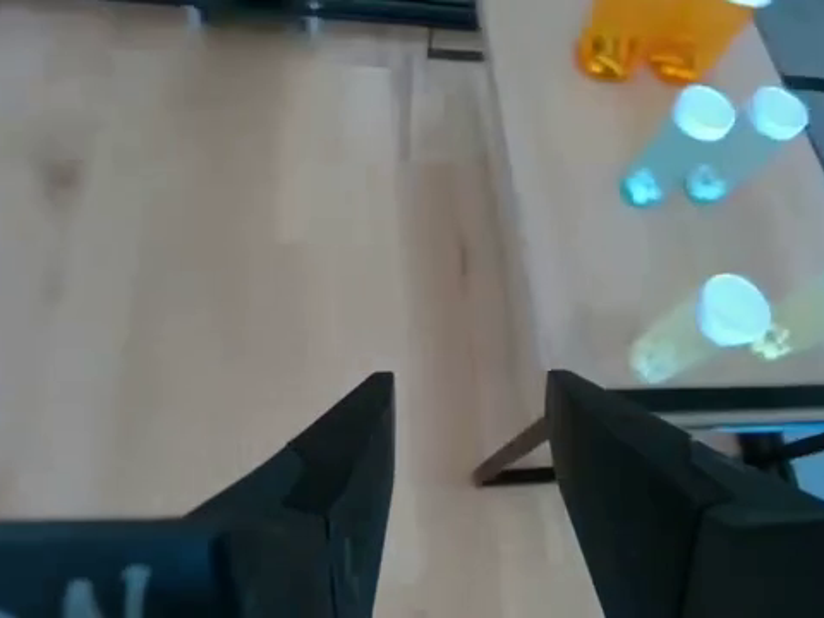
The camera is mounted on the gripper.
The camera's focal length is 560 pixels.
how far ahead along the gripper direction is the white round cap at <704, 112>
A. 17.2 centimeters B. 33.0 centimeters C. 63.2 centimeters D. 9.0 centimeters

A

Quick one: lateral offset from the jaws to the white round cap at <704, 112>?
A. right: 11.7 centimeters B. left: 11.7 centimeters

A

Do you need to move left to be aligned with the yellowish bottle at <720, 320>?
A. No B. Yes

A

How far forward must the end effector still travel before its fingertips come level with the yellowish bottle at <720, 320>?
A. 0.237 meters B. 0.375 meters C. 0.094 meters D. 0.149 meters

C

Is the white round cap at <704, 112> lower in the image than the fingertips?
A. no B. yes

A

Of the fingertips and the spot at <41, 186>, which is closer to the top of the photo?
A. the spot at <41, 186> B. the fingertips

A

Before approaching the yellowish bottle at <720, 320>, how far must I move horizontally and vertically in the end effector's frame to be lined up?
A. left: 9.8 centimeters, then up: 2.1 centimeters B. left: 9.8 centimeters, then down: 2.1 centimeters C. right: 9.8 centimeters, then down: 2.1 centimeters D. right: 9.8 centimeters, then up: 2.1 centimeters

C

